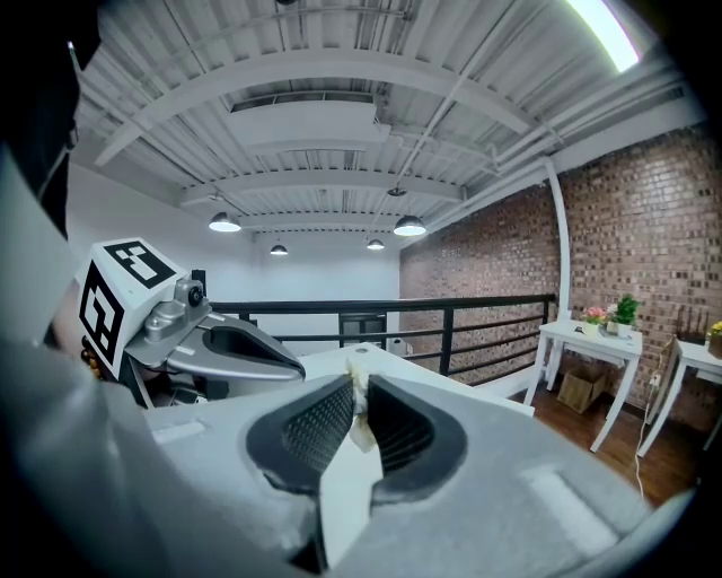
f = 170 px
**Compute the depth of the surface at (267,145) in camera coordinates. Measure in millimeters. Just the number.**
1416

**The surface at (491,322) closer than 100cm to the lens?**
No

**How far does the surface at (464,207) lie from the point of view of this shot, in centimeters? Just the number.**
275.9

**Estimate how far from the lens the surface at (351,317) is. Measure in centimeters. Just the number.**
548.8

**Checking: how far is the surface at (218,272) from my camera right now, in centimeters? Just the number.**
392.1

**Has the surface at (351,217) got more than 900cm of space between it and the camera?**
No

